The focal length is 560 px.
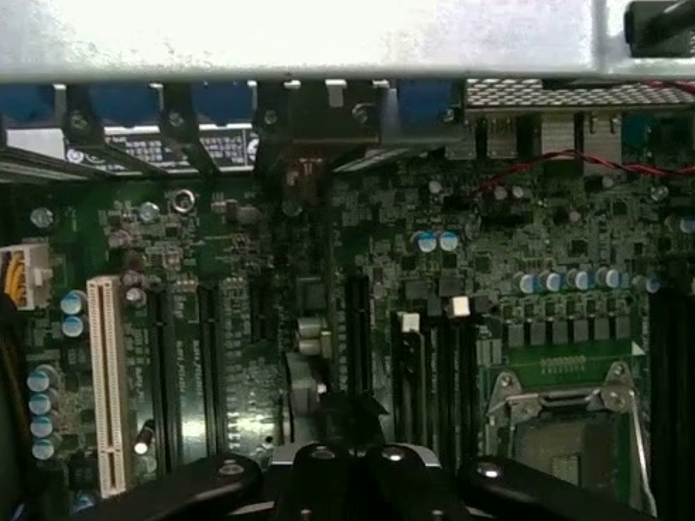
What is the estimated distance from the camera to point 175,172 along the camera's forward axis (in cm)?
21.8

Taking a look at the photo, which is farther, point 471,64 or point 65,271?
point 65,271

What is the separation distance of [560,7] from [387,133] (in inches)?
1.87

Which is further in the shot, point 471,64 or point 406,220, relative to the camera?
point 406,220

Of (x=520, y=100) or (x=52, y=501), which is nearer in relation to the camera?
(x=520, y=100)

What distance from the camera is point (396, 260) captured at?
24.3 centimetres

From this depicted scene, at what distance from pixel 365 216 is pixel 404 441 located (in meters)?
0.100

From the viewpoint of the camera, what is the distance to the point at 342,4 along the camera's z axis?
0.269ft

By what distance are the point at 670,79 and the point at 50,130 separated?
4.93 inches

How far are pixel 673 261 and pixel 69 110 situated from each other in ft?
0.855

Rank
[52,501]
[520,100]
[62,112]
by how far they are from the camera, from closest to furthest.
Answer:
[62,112] < [520,100] < [52,501]

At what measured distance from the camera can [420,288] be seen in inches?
9.54

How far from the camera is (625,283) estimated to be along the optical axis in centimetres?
26.2

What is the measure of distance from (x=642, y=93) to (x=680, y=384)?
0.152 m

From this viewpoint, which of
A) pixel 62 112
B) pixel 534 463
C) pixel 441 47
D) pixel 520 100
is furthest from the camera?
pixel 534 463

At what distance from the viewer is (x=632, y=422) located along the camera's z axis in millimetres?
268

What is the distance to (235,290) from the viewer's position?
0.232 m

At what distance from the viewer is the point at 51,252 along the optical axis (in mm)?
217

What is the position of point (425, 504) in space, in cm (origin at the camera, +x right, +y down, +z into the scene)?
(1.3, 3.9, 9.1)

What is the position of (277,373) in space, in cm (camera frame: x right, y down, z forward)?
(-3.0, 4.8, 23.9)

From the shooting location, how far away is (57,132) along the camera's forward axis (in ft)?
0.407

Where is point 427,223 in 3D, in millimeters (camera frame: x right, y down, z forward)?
(35, -16, 244)

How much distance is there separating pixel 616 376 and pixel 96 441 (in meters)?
0.233
